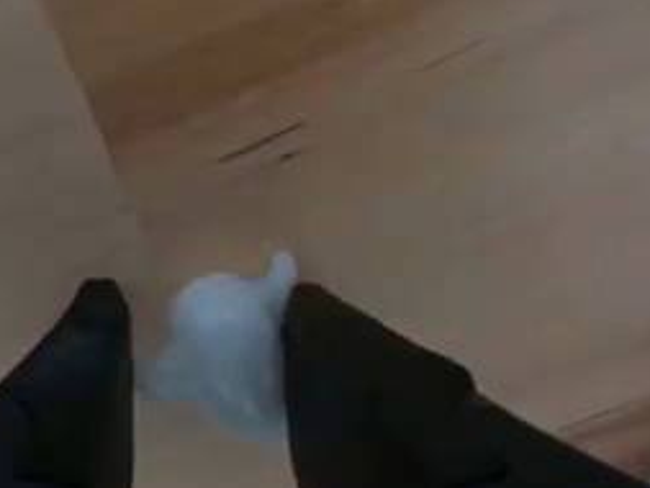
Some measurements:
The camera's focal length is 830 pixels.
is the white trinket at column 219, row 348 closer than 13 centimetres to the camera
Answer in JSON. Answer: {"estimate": true}
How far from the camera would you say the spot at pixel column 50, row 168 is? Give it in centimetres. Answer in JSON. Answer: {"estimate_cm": 9.1}
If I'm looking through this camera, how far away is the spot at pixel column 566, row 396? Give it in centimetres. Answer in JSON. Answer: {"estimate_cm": 12.3}
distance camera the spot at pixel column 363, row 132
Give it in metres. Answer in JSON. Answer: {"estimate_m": 0.099}
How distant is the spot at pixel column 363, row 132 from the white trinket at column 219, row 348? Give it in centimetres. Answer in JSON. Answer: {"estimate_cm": 3.1}
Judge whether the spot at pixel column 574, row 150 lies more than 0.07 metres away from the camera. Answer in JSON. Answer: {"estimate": true}
